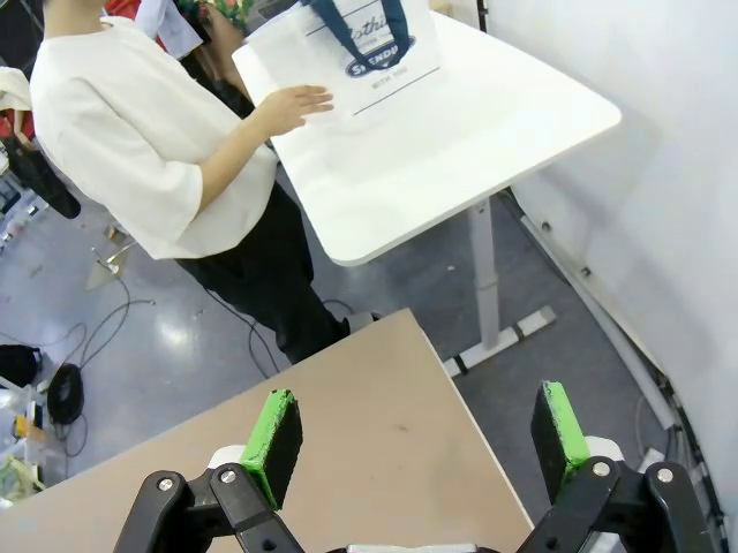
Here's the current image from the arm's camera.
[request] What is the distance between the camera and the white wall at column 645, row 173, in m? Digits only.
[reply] 0.77
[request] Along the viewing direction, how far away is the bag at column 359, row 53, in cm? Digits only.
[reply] 61
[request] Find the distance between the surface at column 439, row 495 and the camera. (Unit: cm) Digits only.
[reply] 38
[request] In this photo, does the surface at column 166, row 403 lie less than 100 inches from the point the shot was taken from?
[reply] yes
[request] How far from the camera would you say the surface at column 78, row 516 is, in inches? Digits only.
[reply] 18
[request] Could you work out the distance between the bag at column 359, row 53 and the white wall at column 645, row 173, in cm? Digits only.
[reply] 66
